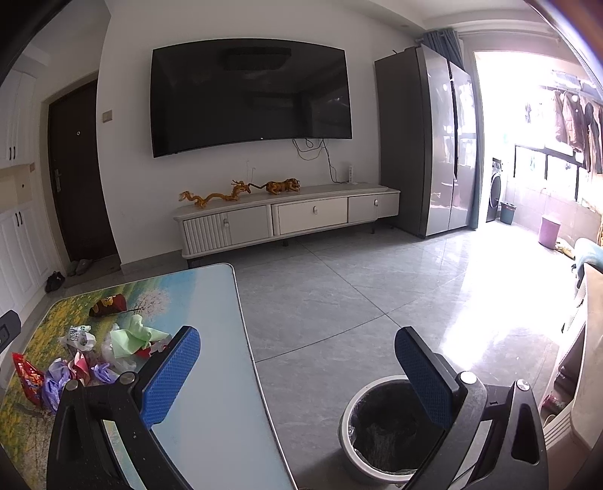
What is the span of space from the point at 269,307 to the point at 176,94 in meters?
1.540

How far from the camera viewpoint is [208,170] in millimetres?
1492

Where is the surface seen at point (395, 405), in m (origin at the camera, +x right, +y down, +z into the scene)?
(0.240, 0.351, 0.453)

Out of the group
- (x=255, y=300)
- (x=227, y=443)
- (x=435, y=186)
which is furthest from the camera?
(x=435, y=186)

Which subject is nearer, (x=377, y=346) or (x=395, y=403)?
(x=395, y=403)

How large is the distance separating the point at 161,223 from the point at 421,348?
1.815m

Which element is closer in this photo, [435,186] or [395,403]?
[395,403]

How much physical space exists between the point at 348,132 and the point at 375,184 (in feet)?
1.855

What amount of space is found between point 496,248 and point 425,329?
1.593 meters

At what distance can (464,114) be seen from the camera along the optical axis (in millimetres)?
1455

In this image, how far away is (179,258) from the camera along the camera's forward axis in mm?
1649

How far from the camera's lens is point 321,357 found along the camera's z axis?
2.742ft

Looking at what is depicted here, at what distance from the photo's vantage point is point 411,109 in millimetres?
1471

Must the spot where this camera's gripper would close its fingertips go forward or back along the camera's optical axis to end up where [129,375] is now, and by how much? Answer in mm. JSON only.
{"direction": "back", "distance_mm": 67}

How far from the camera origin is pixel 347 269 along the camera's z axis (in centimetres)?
144.6

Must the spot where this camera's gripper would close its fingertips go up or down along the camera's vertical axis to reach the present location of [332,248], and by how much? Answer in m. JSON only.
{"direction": "up", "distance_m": 0.145}

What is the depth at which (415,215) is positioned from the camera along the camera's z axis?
6.074 feet

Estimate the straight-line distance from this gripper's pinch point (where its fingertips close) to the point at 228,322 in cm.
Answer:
25.6

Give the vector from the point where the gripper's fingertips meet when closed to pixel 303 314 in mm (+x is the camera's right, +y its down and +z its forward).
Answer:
(25, 208, 947)

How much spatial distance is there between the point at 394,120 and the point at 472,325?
5.952 ft

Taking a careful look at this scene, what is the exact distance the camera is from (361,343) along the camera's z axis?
2.897ft

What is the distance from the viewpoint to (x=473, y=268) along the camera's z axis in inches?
53.11

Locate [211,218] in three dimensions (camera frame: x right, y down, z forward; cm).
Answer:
(-54.9, -28.1, 138.8)

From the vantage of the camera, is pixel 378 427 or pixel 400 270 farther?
pixel 400 270

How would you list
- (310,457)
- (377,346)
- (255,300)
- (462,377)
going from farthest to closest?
1. (255,300)
2. (377,346)
3. (310,457)
4. (462,377)

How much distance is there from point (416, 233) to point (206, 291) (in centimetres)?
194.5

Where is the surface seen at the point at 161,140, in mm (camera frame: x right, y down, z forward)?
(-930, -833, 1224)
